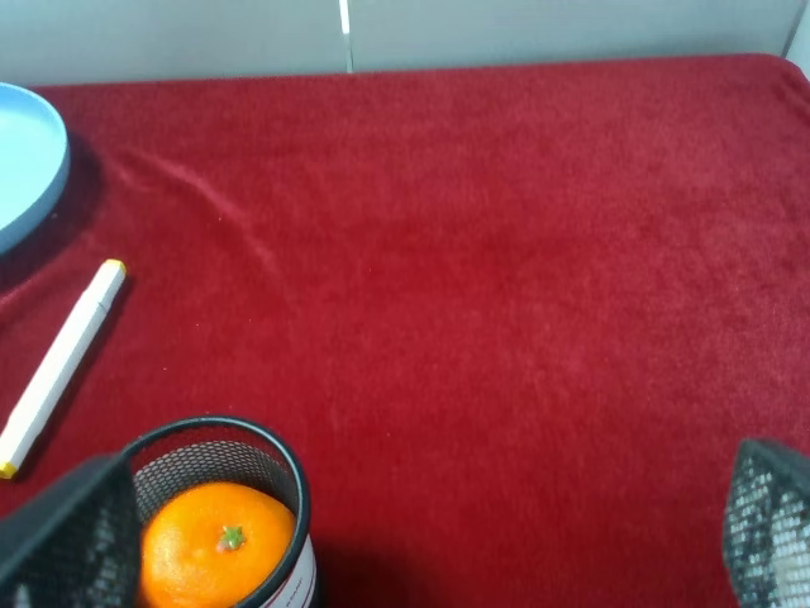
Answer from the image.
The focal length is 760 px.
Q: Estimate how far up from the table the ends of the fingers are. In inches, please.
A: ~10.1 in
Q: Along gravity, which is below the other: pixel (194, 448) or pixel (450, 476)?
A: pixel (450, 476)
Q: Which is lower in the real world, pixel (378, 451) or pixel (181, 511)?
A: pixel (378, 451)
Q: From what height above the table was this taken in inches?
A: ~14.4 in
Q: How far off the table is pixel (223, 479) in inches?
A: ~2.0 in
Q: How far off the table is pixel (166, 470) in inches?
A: ~2.8 in
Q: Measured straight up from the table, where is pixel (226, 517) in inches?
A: ~2.6 in
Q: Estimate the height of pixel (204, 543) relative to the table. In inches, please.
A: ~2.7 in
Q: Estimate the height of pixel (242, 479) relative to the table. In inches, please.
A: ~1.9 in
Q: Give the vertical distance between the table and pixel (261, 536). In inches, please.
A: ~2.5 in
